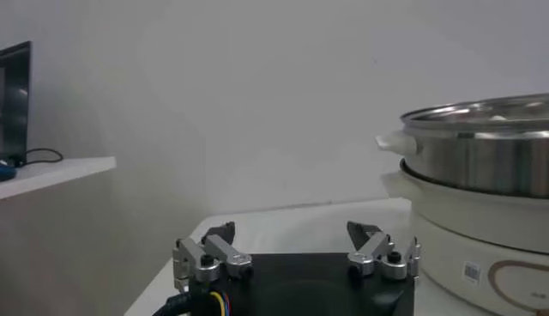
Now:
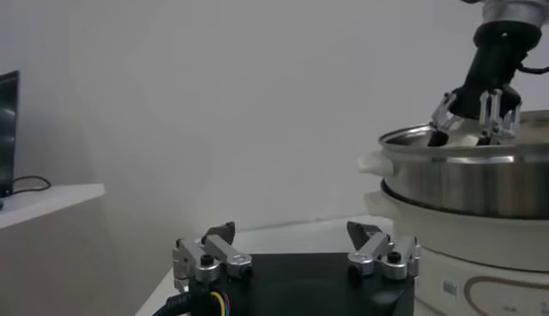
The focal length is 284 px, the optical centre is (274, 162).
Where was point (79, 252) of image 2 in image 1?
[90, 227]
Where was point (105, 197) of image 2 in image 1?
[116, 171]
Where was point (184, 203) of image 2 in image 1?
[195, 181]
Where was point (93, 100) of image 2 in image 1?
[105, 75]
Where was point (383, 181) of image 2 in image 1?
[403, 161]
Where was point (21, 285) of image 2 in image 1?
[36, 256]
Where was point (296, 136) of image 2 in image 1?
[310, 117]
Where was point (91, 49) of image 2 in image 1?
[102, 21]
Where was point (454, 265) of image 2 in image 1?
[477, 248]
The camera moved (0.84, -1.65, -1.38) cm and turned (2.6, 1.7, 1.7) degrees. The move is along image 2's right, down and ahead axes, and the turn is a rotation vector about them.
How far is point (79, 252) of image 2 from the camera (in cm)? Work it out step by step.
In image 1: (90, 227)
Lens distortion: small
Without the rotation = (90, 227) rotated by (-2.6, -1.7, -1.7) degrees = (78, 248)
Shift in y = 248 − 252 = -4 px, too small to triangulate
Depth by eye ≈ 81.2 cm
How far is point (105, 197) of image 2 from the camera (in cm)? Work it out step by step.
In image 1: (116, 171)
Lens distortion: small
Without the rotation = (116, 171) rotated by (-2.6, -1.7, -1.7) degrees = (105, 189)
Shift in y = 189 − 197 = -8 px, too small to triangulate
Depth by eye ≈ 76.9 cm
